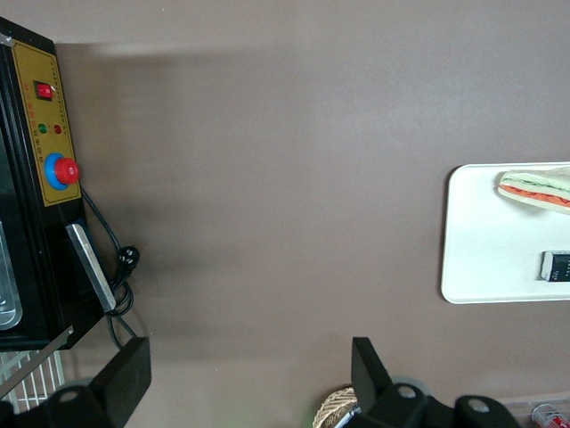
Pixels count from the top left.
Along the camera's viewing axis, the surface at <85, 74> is 21.8 inches out.
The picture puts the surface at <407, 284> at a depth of 25.2 inches.
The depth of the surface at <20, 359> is 19.2 inches.
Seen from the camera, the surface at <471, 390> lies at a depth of 26.9 inches.
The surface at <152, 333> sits 25.7 inches from the camera.
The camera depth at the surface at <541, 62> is 22.1 inches.
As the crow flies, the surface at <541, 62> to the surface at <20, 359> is 36.1 inches.
